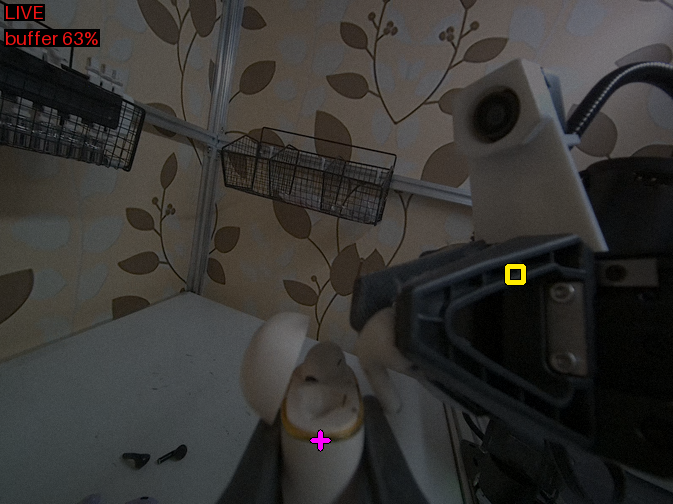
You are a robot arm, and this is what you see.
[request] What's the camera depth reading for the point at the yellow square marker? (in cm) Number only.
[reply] 9.3
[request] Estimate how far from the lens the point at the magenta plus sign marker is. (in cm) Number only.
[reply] 6.5
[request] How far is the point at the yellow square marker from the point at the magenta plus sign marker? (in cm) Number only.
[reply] 7.5
